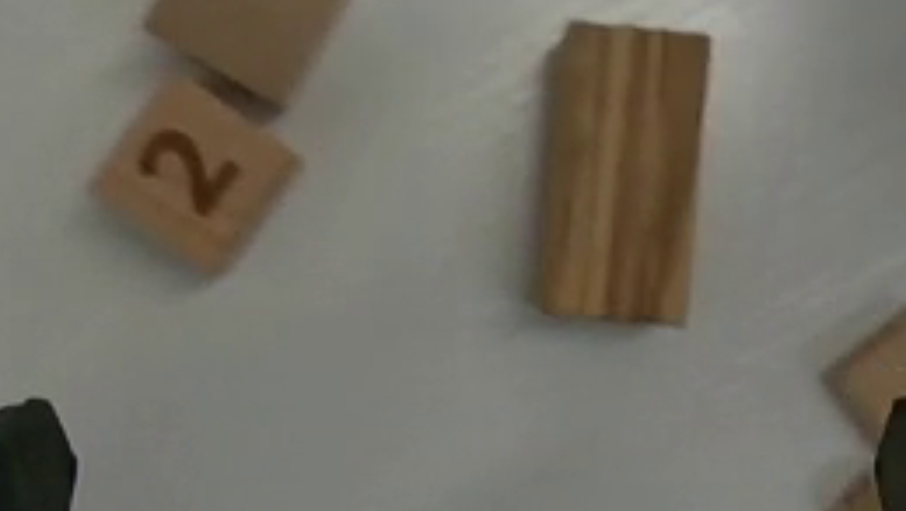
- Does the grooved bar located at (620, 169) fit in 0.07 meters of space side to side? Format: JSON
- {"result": true}
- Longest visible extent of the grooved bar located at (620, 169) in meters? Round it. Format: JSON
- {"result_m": 0.06}
